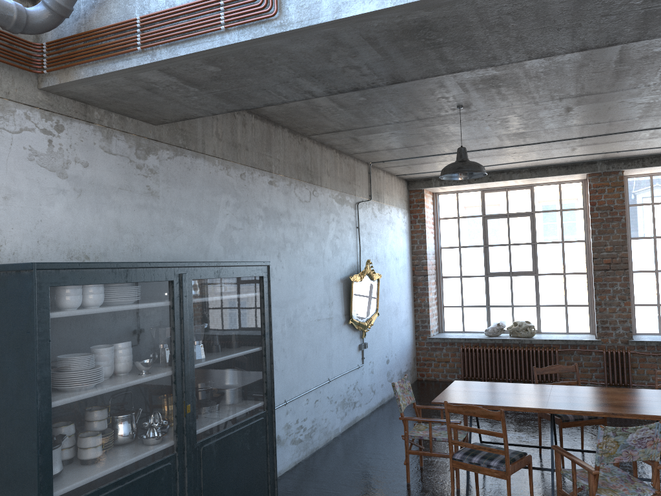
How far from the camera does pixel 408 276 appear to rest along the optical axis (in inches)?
432

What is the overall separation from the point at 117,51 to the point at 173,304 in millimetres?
1624

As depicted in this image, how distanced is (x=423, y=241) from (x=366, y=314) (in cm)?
302

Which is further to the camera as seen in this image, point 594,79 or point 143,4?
point 594,79

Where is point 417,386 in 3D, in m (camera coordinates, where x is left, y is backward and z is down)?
(-1.59, -10.51, 2.54)

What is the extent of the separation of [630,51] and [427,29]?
267 centimetres

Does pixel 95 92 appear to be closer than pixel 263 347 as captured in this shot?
Yes

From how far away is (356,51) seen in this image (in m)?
3.22

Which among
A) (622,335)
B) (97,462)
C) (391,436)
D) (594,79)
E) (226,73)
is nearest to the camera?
(97,462)

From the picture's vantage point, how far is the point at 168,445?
3.78 metres

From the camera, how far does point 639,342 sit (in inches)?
374

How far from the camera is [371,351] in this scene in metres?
8.92

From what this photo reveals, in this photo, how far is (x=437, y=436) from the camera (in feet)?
19.2

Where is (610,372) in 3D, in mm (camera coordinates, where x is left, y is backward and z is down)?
(-4683, -9558, 2075)

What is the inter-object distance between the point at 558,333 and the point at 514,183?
2.95 metres

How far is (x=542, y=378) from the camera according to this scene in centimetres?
1020

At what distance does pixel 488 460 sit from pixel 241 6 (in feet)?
13.3

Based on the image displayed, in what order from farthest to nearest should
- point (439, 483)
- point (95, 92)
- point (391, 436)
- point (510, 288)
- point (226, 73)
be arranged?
point (510, 288)
point (391, 436)
point (439, 483)
point (95, 92)
point (226, 73)

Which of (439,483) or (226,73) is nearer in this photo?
(226,73)

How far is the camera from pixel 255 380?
15.7 feet

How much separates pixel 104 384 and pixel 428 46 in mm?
2662

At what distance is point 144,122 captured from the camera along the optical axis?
14.9ft

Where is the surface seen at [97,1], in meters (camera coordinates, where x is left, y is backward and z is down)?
(1.41, -3.45, -1.49)
